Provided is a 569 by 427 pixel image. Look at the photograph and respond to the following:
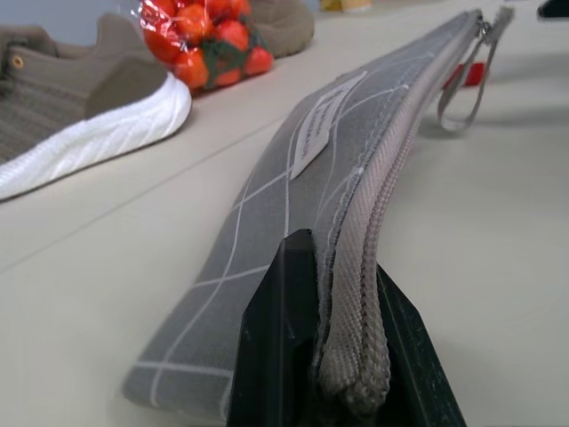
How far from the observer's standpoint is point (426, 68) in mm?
118

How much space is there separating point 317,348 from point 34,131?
32.7 centimetres

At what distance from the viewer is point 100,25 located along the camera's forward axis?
29.9cm

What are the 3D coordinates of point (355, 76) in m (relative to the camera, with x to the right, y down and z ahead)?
(0.034, -0.066, 0.166)

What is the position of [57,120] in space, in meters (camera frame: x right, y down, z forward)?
(-0.190, -0.080, 0.291)

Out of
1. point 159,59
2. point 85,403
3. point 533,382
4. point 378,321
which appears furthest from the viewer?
point 159,59

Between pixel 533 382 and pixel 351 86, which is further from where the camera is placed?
pixel 351 86

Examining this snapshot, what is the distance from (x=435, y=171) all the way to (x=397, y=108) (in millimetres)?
101

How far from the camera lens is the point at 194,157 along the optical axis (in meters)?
0.288

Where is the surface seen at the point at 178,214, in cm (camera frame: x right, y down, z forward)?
(-6.6, 0.0, 22.0)

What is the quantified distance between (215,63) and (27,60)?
0.179 metres

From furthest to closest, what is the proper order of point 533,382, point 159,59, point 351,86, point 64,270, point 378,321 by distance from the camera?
point 159,59, point 64,270, point 351,86, point 533,382, point 378,321

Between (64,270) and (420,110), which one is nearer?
(420,110)

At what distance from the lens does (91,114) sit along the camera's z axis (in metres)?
0.298

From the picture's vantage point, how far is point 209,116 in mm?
357

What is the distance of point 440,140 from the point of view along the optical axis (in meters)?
0.213

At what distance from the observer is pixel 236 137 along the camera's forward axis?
301 mm

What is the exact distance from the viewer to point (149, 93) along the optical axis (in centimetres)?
31.7

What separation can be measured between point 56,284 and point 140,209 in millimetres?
68

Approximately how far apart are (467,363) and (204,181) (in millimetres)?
194

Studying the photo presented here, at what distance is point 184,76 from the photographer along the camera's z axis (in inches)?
14.96

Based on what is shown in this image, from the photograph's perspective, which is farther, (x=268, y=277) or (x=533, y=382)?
(x=533, y=382)
